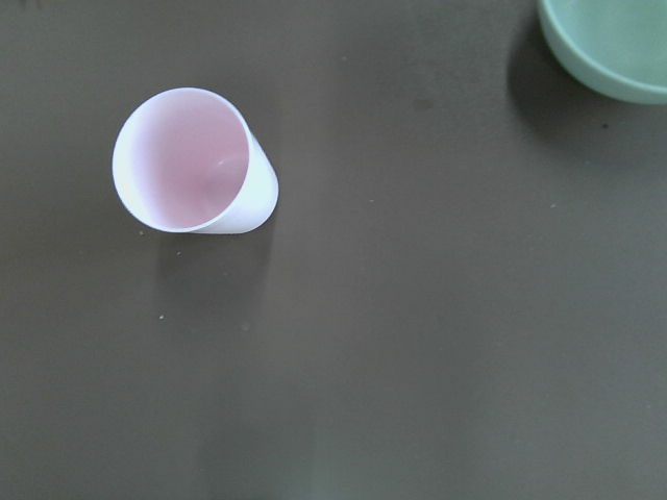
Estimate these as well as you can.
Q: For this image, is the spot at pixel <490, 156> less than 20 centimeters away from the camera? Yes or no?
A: no
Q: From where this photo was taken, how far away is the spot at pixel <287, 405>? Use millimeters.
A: roughly 307 millimeters
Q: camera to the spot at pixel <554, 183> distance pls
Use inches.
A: roughly 11.5 inches
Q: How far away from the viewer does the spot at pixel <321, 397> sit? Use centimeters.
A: roughly 30.4 centimeters
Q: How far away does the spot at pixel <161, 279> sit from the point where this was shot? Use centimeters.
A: roughly 33.1 centimeters
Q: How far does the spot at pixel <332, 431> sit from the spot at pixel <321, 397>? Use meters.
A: roughly 0.022 meters
